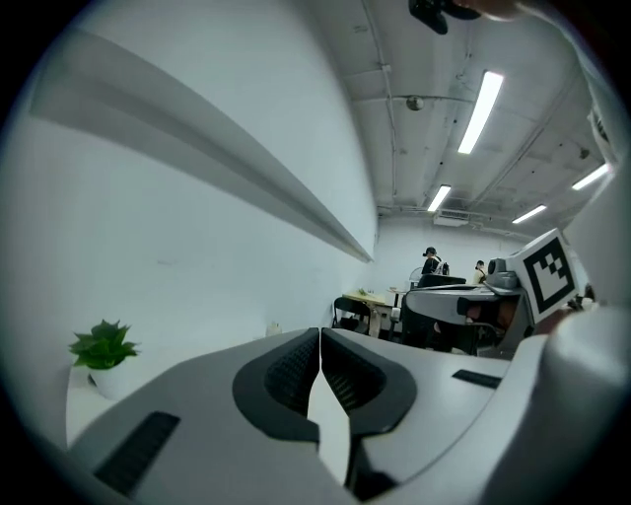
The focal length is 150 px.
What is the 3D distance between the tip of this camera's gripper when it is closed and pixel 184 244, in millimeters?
534

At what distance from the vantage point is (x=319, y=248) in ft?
4.32

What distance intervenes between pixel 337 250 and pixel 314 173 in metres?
1.08

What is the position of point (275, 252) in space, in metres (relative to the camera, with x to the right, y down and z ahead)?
(-0.230, -0.004, 0.812)

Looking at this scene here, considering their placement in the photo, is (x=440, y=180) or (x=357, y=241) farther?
(x=440, y=180)

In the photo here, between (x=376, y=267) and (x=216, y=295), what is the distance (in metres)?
4.45

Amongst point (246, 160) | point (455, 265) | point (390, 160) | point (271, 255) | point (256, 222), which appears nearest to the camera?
point (246, 160)

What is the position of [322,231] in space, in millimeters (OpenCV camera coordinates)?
(54, -205, 1350)

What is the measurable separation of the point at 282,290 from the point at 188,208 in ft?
2.15

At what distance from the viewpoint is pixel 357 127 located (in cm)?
165.9

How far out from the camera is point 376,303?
193.5 centimetres

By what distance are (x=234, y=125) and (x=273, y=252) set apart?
600mm

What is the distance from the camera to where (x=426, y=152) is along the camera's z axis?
6.729 feet

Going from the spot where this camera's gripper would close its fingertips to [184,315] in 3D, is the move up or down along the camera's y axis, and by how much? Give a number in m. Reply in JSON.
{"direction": "down", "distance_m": 0.158}

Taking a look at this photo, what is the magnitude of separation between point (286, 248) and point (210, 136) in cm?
67.1

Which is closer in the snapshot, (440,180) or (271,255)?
(271,255)

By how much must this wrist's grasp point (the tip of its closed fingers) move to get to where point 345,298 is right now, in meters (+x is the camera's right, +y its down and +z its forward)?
(0.329, 0.474, 1.591)

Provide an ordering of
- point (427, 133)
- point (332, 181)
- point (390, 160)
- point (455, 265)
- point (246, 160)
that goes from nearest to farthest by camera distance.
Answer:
1. point (246, 160)
2. point (332, 181)
3. point (427, 133)
4. point (390, 160)
5. point (455, 265)

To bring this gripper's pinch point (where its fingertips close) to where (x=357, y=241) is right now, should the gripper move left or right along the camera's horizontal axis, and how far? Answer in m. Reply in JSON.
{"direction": "right", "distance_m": 0.534}

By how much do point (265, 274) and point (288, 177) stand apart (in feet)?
1.65

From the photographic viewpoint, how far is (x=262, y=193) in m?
0.69

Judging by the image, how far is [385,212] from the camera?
446.4cm

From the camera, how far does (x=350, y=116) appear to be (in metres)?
1.36

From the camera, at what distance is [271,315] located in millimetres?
804

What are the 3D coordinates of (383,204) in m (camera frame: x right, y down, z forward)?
(1.942, -1.446, 4.061)

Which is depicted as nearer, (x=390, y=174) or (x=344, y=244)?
(x=344, y=244)

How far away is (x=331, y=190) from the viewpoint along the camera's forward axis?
1.04 m
